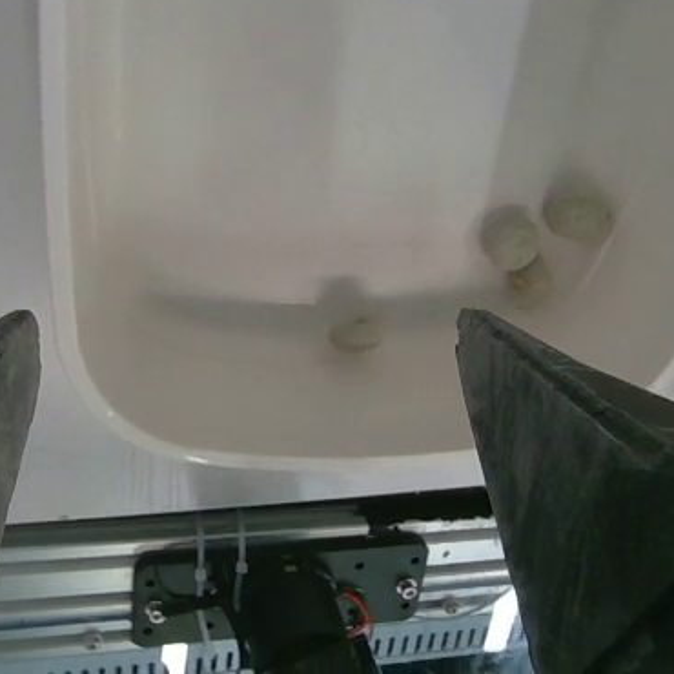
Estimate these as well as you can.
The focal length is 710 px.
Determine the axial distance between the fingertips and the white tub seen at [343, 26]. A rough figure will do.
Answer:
235 mm
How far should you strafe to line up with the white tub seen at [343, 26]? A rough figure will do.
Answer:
48 mm right
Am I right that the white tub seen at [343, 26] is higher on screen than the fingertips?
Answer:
yes
